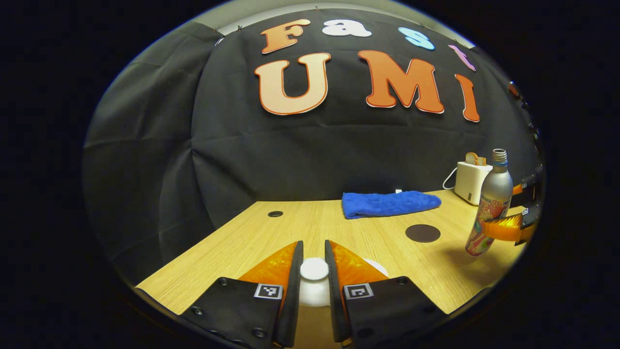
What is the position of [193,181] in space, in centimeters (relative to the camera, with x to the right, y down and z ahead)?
(-50.9, 1.4, 53.8)

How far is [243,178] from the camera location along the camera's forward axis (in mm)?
603

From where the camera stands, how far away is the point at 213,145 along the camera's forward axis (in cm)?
55.0

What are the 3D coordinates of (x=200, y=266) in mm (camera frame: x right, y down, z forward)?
(-231, 210, 210)

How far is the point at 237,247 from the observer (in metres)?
0.308

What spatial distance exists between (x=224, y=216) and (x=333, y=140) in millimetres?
617

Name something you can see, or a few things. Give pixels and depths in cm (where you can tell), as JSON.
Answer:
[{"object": "dark round coaster", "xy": [422, 232], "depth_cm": 27.9}, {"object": "folded blue towel", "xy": [390, 203], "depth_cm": 44.3}, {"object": "bottle", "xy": [488, 203]}, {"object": "white teacup lid", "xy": [313, 269], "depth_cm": 9.4}]

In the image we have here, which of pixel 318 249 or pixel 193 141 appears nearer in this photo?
pixel 318 249

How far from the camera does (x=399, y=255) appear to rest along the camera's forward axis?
23.0 centimetres

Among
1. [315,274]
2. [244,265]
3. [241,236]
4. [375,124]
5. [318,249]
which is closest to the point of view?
[315,274]

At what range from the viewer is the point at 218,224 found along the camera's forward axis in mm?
631

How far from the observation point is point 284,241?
0.342 meters

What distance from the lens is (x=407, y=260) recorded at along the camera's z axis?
8.26 inches

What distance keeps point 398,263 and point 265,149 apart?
1.905ft

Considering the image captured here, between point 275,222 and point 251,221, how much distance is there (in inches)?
3.33

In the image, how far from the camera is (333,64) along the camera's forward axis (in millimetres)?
437

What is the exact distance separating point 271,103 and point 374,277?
63.3 centimetres

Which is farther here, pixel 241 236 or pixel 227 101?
pixel 227 101
